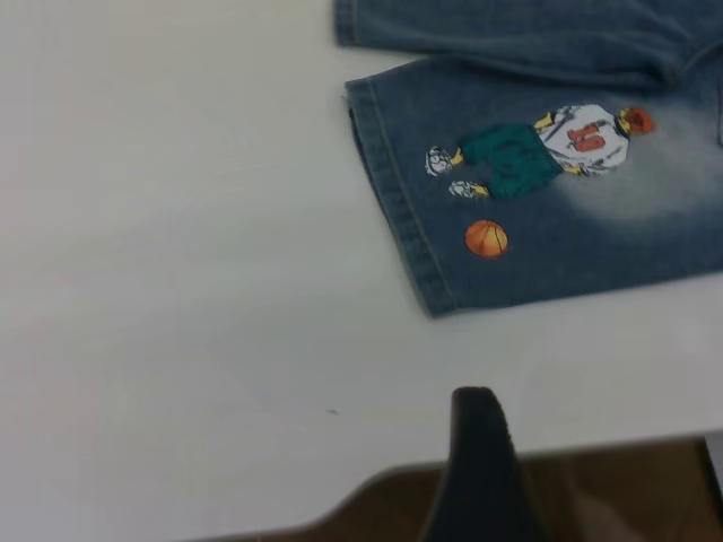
Determine whether the spot at pixel column 89, row 315 is positioned at a distance of less than 700 mm from the camera.
=> Yes.
Which of the spot at pixel column 590, row 245 or the spot at pixel column 224, row 503 is the shorter distance from the camera?
=> The spot at pixel column 224, row 503.
the depth at the spot at pixel column 501, row 208? No need to be exact.
=> 438 mm.
